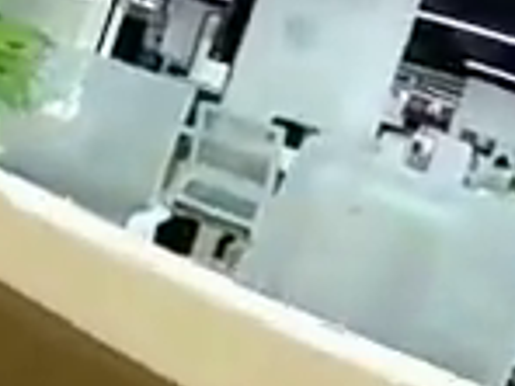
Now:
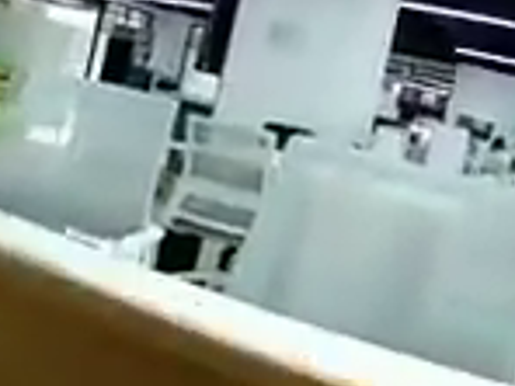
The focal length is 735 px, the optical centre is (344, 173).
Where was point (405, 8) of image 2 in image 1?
[421, 18]
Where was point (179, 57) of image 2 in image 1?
[191, 43]
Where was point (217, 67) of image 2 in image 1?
[229, 57]
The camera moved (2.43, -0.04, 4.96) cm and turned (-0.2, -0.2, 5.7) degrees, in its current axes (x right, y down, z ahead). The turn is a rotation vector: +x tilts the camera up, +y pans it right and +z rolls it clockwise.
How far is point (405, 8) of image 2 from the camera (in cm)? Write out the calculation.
In image 1: (421, 18)
Lens distortion: small
With the camera's turn undone = (421, 18) rotated by (0.2, 0.2, -5.7) degrees = (408, 8)
Shift in x = 408 - 405 = 3 px, too small to triangulate
Depth by eye ≈ 519.2 cm
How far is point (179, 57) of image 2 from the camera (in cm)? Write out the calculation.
In image 1: (191, 43)
Lens distortion: small
With the camera's turn undone = (191, 43) rotated by (0.2, 0.2, -5.7) degrees = (181, 56)
Shift in x = 181 - 179 = 2 px, too small to triangulate
Depth by eye ≈ 512.1 cm
